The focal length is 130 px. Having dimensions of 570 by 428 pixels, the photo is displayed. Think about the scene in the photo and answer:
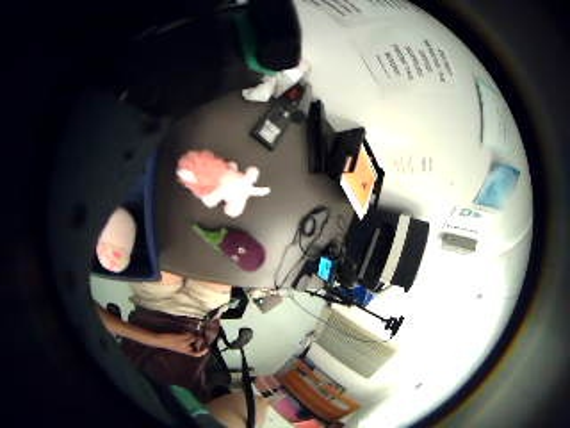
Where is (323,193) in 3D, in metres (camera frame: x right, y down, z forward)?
(0.146, -0.055, 0.565)

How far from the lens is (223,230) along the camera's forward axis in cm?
32.7

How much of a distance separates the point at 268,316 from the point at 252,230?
1.795m

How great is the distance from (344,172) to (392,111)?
28.5 cm

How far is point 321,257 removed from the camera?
1.942 feet

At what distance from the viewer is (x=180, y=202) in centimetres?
26.6

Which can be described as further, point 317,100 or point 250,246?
point 317,100

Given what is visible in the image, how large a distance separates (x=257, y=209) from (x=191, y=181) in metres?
0.211

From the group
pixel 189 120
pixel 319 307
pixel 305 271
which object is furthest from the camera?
pixel 319 307

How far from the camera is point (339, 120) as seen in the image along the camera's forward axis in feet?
1.592

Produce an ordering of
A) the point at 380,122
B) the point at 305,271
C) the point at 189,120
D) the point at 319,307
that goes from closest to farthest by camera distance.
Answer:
the point at 189,120 < the point at 380,122 < the point at 305,271 < the point at 319,307

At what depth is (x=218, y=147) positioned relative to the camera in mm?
301

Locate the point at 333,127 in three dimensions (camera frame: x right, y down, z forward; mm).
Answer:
(204, -359, 540)

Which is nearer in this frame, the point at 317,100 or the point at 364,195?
the point at 317,100

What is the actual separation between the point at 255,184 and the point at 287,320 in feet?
7.464

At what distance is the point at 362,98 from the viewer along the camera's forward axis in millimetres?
336

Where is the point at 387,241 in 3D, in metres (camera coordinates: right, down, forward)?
(0.790, 0.285, 0.909)

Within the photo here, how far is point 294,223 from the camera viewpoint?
1.623 ft

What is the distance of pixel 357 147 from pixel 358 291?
2074 mm

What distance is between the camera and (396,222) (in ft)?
2.985

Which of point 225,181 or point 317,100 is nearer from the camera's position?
point 225,181

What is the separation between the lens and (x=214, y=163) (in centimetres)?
24.2

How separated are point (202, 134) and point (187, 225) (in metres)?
0.230
